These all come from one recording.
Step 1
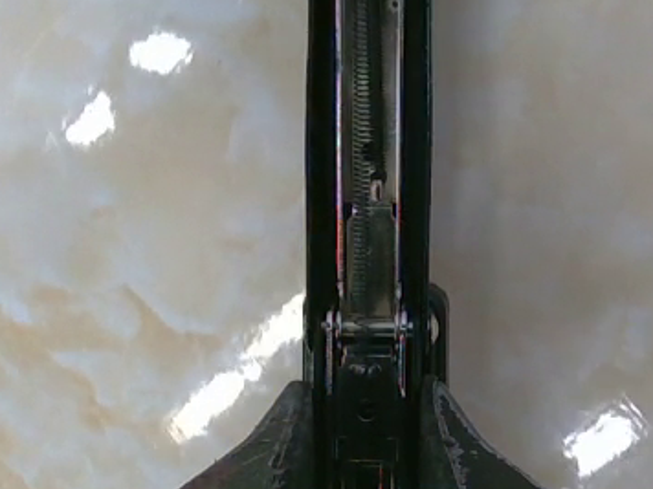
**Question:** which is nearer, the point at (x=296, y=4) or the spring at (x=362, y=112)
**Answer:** spring at (x=362, y=112)

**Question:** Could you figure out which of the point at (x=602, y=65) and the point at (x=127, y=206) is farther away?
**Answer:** point at (x=127, y=206)

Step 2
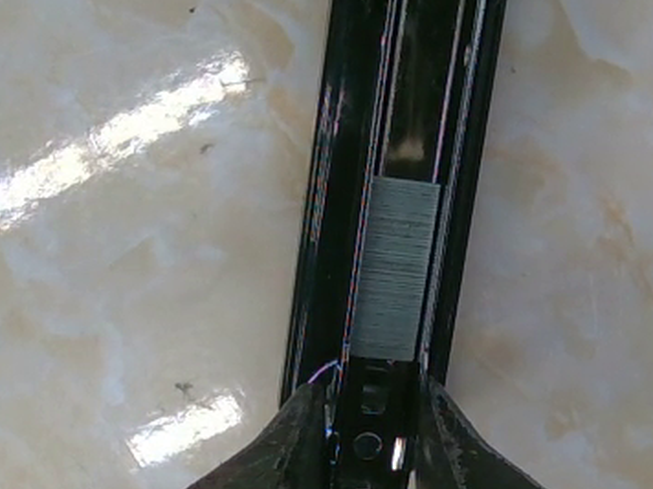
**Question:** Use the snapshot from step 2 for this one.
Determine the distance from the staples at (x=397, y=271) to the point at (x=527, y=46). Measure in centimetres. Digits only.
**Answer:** 5.4

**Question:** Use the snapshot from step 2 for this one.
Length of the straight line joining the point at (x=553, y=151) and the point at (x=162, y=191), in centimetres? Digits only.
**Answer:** 8.3

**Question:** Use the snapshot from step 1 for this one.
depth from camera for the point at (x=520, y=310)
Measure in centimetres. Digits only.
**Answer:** 15.7

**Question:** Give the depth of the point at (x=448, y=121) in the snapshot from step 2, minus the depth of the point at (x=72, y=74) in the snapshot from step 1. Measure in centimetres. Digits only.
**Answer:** -4.3

